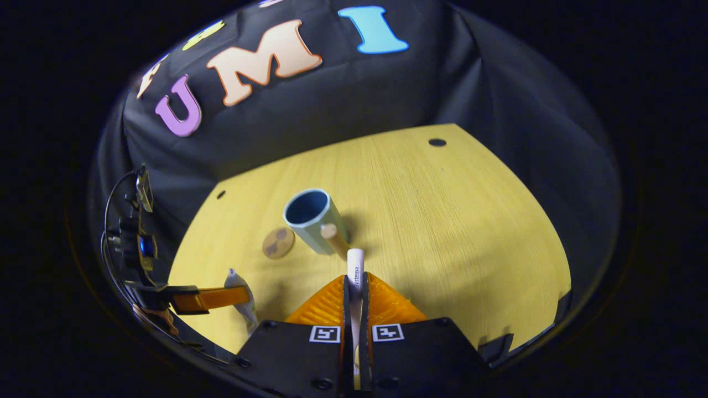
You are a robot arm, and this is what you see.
Of the spot at (440, 319) and the spot at (435, 271), the one with the larger depth is the spot at (435, 271).
The depth of the spot at (429, 117) exceeds that of the spot at (294, 193) by 12 cm.
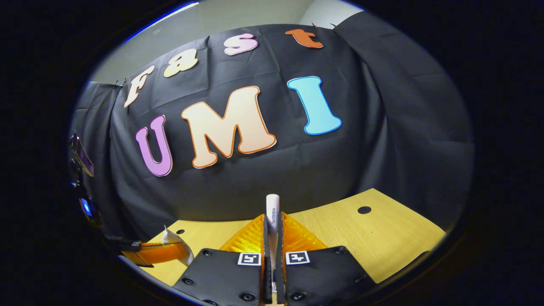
Of the spot at (255, 226) and the spot at (352, 145), the one with the larger depth is the spot at (352, 145).
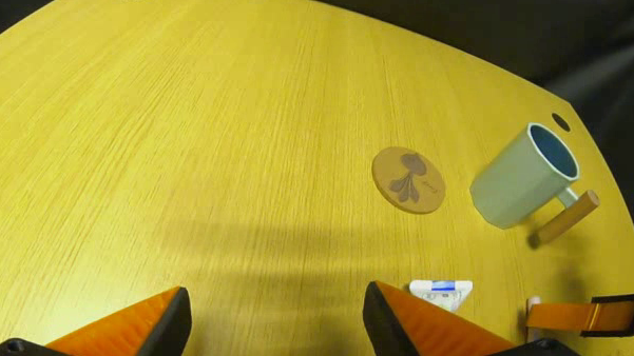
Of the spot at (128, 209) and the spot at (210, 330), the one with the larger depth is the spot at (128, 209).
